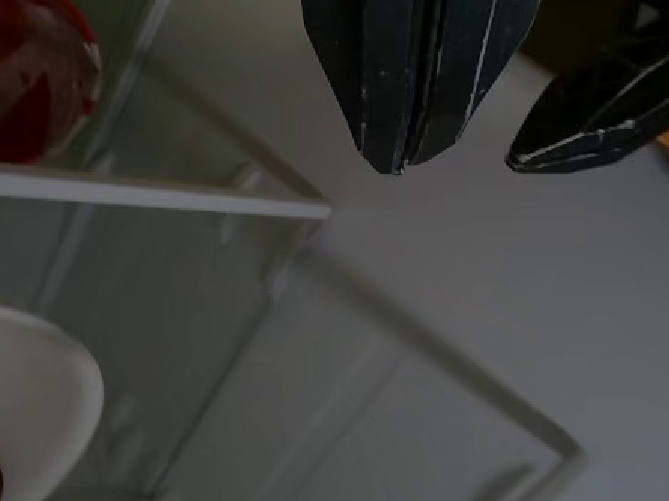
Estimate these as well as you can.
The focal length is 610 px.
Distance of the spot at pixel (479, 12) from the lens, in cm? Looks like 7.1 cm.
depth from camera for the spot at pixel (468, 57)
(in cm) About 7.8 cm from the camera.
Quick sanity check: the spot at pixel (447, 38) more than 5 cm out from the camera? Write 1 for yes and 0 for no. 1
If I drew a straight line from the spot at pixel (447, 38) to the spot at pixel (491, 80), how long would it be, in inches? I get 0.5 in.
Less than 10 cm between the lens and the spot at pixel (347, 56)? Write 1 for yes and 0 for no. 1
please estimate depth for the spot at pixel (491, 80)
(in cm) It's roughly 8.4 cm from the lens.
